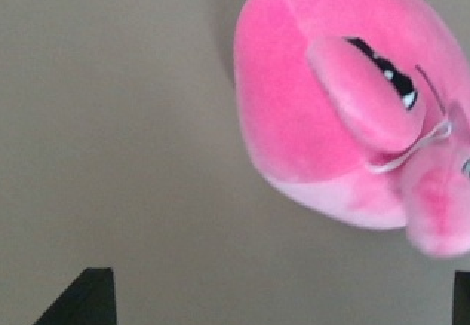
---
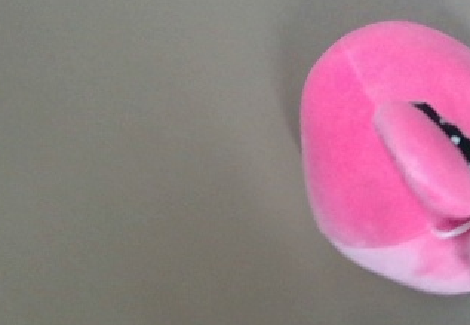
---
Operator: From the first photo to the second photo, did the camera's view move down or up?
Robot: up
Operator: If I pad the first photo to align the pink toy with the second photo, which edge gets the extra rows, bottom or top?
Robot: top
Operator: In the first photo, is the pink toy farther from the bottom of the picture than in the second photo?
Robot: yes
